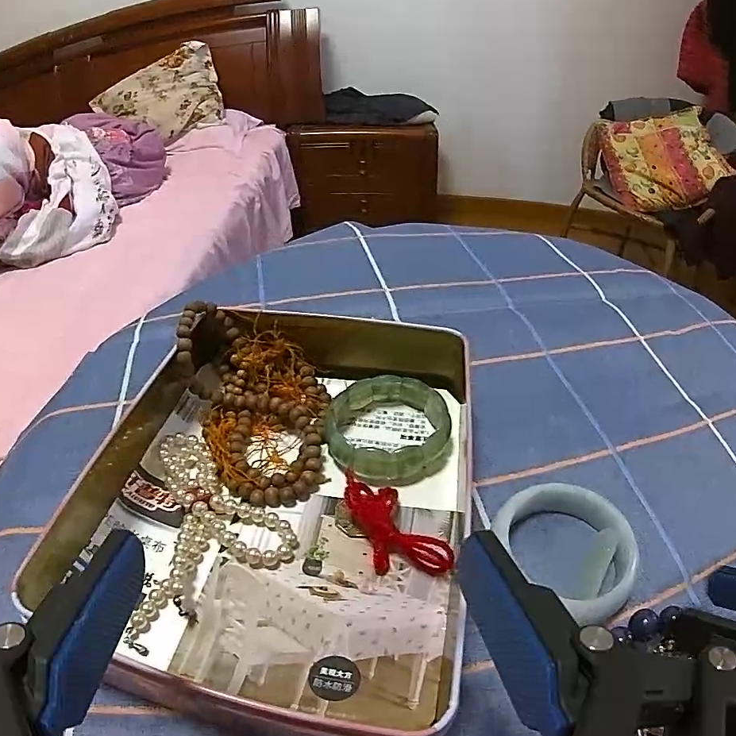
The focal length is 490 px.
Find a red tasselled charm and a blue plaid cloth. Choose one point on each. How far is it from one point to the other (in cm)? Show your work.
Red tasselled charm: at (371, 509), depth ≈ 20.7 cm
Blue plaid cloth: at (610, 379), depth ≈ 27.5 cm
Difference across the image ≈ 18.4 cm
Depth difference = 27.5 − 20.7 = 6.8 cm
Total distance = √(difference across the image² + depth difference²) = √(18.4² + 6.8²) = 19.6 cm
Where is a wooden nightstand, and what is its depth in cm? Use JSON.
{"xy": [371, 175], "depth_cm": 159.9}
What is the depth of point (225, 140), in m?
1.412
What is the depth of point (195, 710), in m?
0.142
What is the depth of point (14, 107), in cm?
158.3
